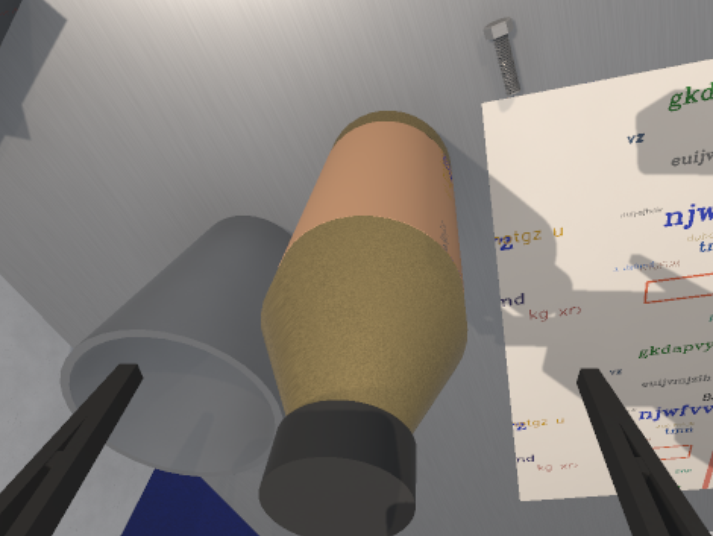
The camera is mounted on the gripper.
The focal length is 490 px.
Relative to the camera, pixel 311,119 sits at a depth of 217 millimetres.
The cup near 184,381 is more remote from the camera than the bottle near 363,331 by 121 millimetres.
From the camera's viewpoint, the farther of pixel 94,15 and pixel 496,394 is pixel 496,394.
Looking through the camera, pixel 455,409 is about 306 millimetres away.
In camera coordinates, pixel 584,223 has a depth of 226 millimetres.
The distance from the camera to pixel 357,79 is 206 millimetres.
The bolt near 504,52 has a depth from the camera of 187 millimetres.
